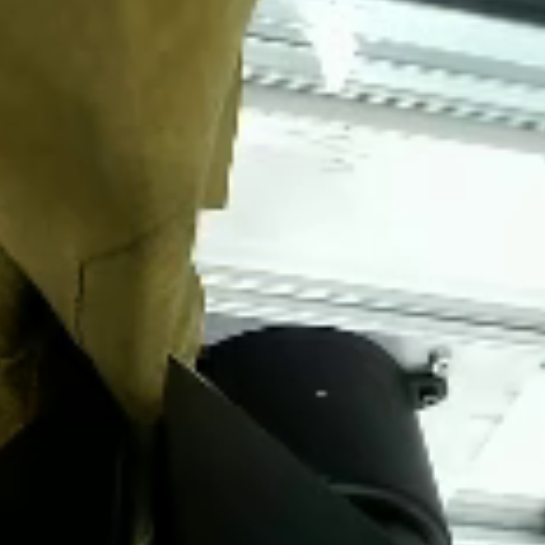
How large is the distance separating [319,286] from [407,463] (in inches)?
2.93

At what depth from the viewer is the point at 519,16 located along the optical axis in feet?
1.160

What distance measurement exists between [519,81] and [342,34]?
6.4cm

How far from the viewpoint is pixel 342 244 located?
1.338ft

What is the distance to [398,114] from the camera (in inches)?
14.65

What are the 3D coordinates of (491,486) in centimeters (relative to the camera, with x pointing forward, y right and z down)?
(52.4, 10.2, 10.1)

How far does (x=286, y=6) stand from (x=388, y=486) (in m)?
0.174

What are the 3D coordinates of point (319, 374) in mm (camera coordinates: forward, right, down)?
(426, 18, 40)

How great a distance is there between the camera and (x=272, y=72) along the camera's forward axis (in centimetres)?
35.5

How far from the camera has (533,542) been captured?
553 mm

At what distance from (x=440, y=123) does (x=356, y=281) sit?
0.075m

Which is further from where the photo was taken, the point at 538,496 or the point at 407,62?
the point at 538,496

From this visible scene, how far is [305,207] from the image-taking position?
15.49 inches

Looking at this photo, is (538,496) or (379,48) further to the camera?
(538,496)

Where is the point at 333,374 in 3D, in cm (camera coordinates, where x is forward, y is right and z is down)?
(42.8, 2.3, 4.0)

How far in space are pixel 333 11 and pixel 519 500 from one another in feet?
0.946

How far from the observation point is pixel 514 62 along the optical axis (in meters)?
0.365

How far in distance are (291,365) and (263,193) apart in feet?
0.253

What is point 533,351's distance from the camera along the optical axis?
1.493 feet

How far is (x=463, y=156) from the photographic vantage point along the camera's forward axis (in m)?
0.387
